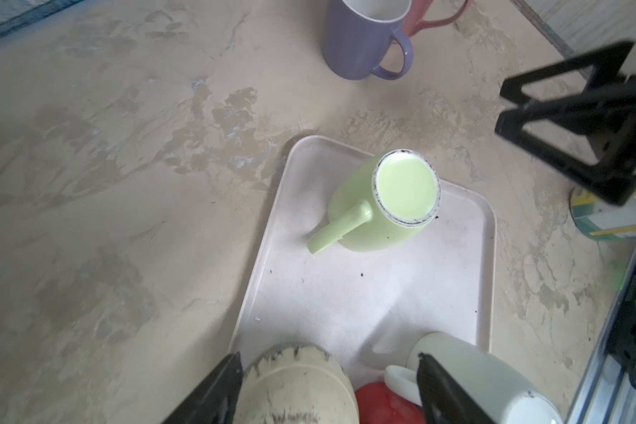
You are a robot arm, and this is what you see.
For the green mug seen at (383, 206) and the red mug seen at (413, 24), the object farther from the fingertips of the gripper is the red mug.
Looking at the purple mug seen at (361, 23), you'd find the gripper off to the left in this shot.
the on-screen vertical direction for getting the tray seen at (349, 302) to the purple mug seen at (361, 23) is up
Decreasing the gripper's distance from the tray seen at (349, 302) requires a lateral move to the right.
